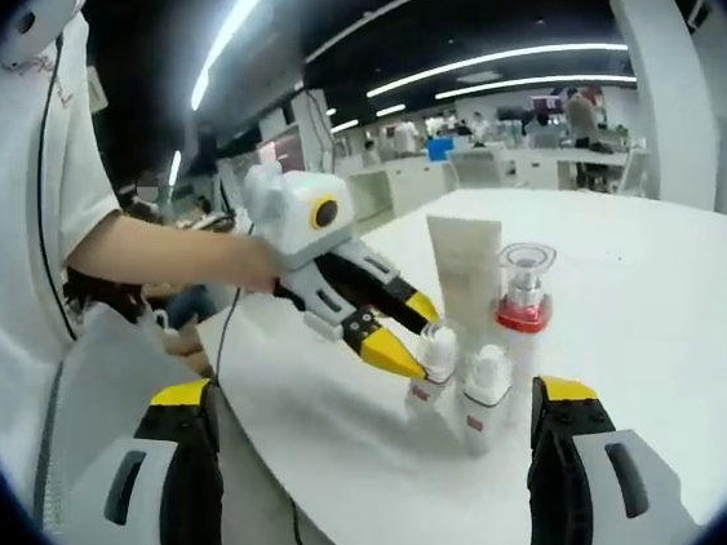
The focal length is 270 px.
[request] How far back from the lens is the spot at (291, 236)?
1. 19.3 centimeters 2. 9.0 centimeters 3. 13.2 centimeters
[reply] 1
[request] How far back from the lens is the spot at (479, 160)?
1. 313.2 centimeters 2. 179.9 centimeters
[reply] 2
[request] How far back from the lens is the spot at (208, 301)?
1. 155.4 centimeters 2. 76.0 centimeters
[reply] 1
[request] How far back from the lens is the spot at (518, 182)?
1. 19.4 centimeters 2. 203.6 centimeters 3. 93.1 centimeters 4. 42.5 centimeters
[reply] 2
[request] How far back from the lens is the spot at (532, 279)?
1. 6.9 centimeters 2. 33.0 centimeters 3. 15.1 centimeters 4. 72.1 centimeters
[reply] 3
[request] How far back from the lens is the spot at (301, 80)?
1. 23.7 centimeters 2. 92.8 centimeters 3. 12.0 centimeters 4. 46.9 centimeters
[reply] 4
